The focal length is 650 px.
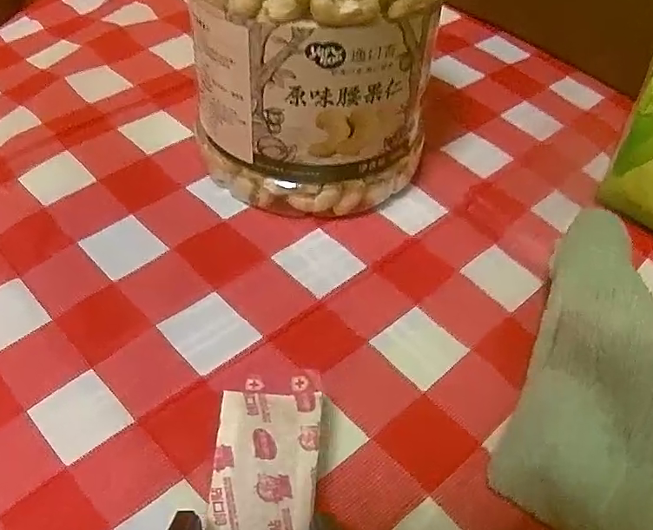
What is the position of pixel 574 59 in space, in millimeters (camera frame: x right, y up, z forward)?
(157, 134, 375)

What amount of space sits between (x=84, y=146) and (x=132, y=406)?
0.141m

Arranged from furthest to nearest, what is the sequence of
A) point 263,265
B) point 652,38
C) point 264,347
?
point 652,38 > point 263,265 > point 264,347

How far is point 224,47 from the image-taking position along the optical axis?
0.217 metres

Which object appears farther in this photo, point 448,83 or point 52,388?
point 448,83

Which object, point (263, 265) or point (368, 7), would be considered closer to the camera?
point (368, 7)

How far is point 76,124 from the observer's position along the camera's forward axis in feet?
0.958

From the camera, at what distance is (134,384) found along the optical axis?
202 millimetres

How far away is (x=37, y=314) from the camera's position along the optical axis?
216 millimetres

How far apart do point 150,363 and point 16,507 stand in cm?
6.6

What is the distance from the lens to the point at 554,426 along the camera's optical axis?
0.171 m

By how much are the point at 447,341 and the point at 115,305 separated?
0.395ft

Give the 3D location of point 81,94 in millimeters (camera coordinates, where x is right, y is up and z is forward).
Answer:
(-123, 92, 309)

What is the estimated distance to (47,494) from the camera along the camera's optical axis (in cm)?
17.2

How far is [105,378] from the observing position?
0.202 meters

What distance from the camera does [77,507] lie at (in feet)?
0.560

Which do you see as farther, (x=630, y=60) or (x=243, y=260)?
(x=630, y=60)

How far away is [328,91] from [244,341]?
91 millimetres

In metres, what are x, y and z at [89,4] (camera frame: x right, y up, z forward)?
(-0.148, 0.176, 0.380)

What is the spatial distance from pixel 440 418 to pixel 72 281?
5.58 inches

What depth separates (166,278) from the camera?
9.25 inches

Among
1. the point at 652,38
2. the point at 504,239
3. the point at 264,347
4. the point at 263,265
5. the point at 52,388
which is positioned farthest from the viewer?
the point at 652,38

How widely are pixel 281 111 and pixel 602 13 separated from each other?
0.780 feet
